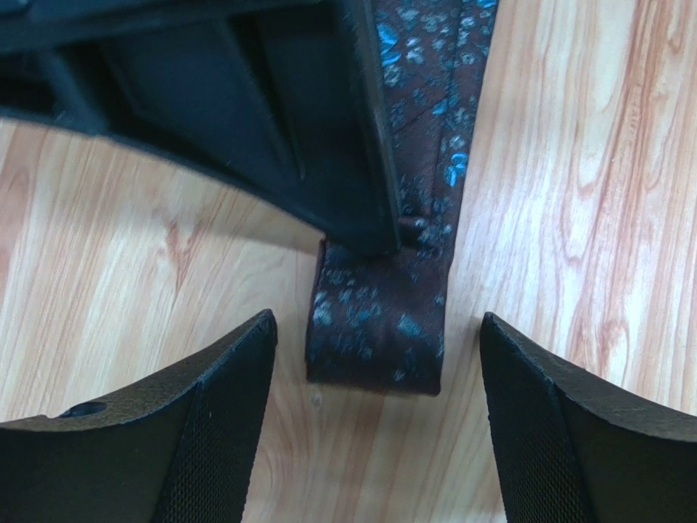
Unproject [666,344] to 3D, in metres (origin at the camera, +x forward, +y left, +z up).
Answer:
(0.144, -0.102, -0.027)

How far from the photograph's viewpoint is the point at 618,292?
0.484 ft

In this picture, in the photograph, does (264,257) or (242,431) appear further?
(264,257)

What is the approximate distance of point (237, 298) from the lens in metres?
0.16

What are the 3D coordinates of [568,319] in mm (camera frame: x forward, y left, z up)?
(148, -72, -19)

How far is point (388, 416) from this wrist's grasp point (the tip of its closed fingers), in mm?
29

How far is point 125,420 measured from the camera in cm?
6.9

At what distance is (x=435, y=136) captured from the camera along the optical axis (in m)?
0.15

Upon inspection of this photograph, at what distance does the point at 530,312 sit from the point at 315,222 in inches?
2.99

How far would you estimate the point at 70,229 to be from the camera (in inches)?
6.59

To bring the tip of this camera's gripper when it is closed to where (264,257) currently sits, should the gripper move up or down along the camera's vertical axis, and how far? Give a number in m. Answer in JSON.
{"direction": "up", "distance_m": 0.022}

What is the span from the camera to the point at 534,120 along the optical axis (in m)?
0.16

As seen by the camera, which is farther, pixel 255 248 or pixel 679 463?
pixel 255 248

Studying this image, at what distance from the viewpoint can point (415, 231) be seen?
0.14 m

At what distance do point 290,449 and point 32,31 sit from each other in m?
0.12

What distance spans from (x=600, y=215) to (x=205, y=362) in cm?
13.0

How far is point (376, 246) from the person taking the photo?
0.14 m

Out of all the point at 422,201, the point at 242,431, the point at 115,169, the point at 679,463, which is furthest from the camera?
the point at 115,169

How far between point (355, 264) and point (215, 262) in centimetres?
5.2

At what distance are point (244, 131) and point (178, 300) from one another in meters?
0.08

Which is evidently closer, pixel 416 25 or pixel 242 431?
pixel 242 431

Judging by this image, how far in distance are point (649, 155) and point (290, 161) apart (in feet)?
0.40

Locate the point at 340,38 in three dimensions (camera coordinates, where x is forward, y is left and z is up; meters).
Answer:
(0.084, 0.001, 0.040)

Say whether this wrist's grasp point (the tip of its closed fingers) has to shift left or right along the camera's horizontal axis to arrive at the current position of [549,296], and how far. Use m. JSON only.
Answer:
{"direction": "right", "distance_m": 0.057}

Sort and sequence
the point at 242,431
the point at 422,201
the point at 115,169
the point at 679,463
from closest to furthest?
the point at 679,463
the point at 242,431
the point at 422,201
the point at 115,169

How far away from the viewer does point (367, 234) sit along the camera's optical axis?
13.1cm

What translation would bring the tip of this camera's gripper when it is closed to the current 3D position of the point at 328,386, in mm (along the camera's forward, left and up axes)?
(4, 15, -20)
